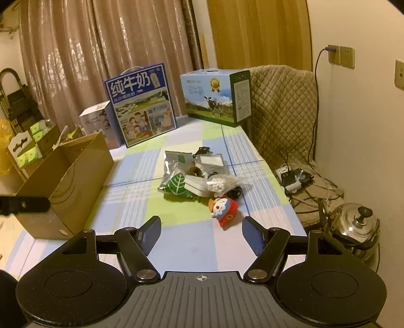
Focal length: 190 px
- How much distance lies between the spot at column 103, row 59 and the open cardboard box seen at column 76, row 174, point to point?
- 142.5 cm
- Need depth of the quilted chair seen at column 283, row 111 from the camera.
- 80.3 cm
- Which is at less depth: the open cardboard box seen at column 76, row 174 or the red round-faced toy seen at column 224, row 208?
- The red round-faced toy
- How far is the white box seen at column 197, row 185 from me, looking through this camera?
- 37.4 cm
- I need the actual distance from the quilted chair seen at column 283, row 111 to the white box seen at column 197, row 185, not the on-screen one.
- 66.5 cm
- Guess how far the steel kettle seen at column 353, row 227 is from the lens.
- 41.8 cm
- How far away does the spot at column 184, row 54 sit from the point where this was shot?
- 130.1 cm
